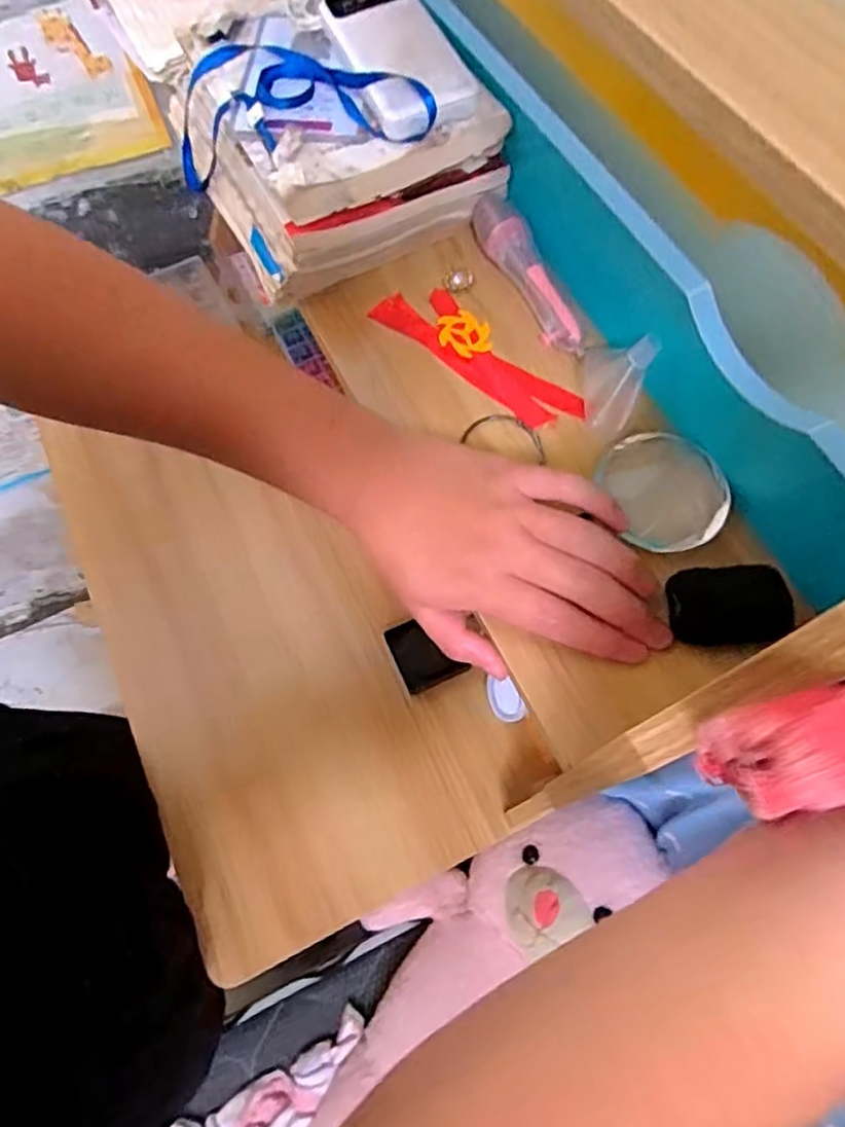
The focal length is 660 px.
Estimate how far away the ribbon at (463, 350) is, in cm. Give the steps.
Endpoints: (394, 294), (583, 421)
Real span ≈ 15.6 cm
Span in the image = sqrt((583 - 394)^2 + (421 - 294)^2) = 228 px
Distance = focal length * real span / span in the image = 660 * 15.6 / 228 = 45.2 cm
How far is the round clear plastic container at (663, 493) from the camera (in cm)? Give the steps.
Endpoints: (595, 483), (728, 483)
Real span ≈ 7.8 cm
Span in the image = 728 - 595 = 133 px
Distance = focal length * real span / span in the image = 660 * 7.8 / 133 = 38.7 cm
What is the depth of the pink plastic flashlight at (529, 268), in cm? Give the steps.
Endpoints: (481, 198), (576, 356)
Real span ≈ 12.8 cm
Span in the image = sqrt((576 - 481)^2 + (356 - 198)^2) = 184 px
Distance = focal length * real span / span in the image = 660 * 12.8 / 184 = 45.9 cm
